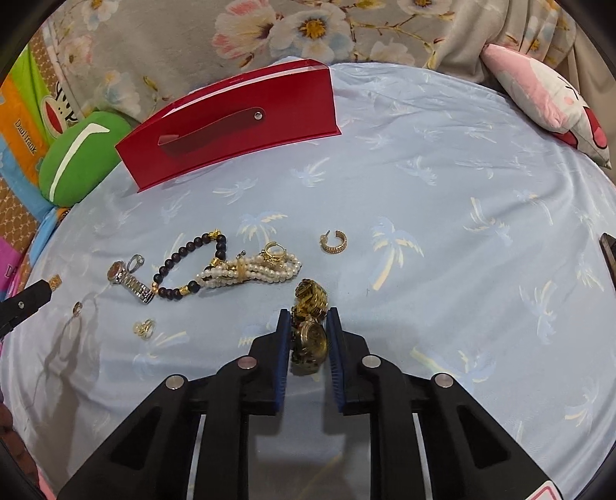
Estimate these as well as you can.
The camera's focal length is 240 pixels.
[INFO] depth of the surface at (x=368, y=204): 0.18 meters
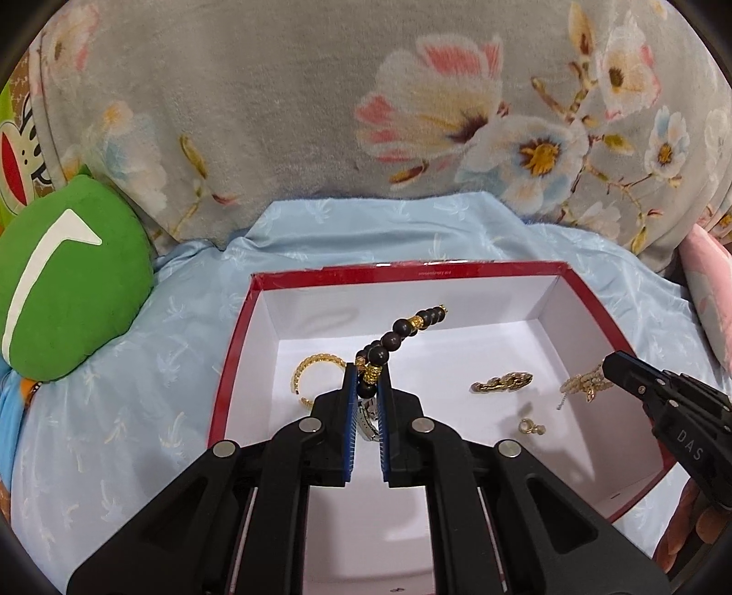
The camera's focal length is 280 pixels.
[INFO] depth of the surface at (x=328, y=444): 0.07 meters
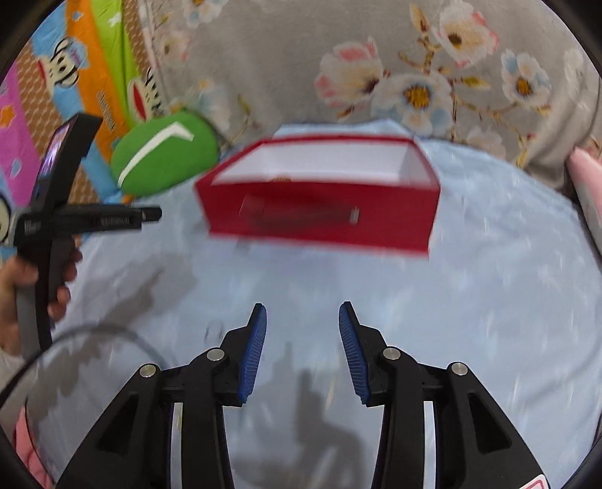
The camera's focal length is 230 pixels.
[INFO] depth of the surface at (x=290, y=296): 0.24 meters
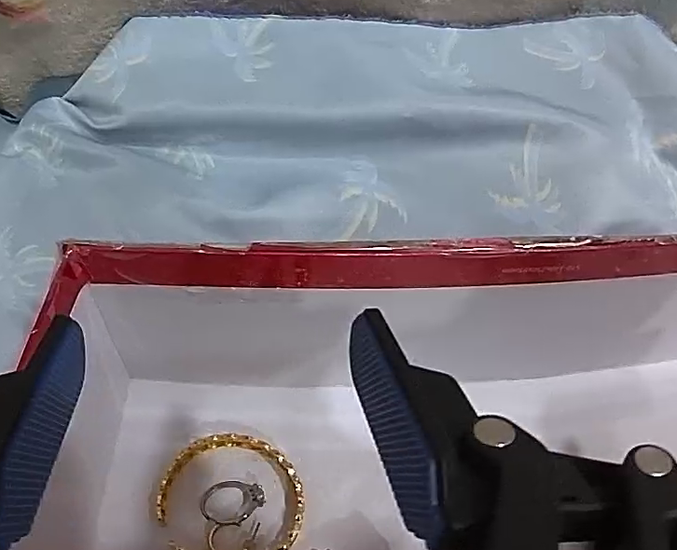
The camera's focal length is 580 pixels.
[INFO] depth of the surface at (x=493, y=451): 0.08 meters
